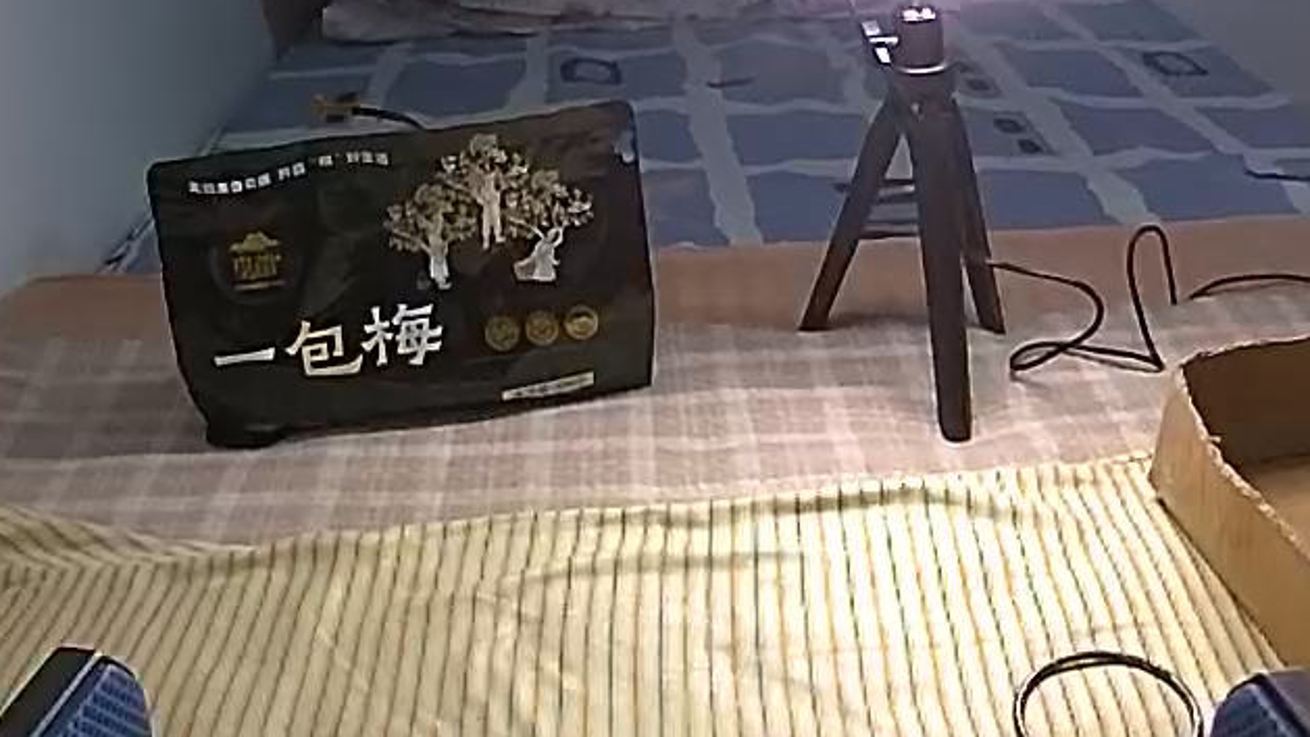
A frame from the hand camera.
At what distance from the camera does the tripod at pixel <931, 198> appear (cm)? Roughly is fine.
61cm

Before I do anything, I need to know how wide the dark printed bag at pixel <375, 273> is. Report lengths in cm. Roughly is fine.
14cm

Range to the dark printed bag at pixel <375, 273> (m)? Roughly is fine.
0.61m

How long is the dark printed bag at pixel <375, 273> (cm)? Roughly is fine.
24cm

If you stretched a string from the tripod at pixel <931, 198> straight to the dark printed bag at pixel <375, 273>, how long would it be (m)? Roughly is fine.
0.27m

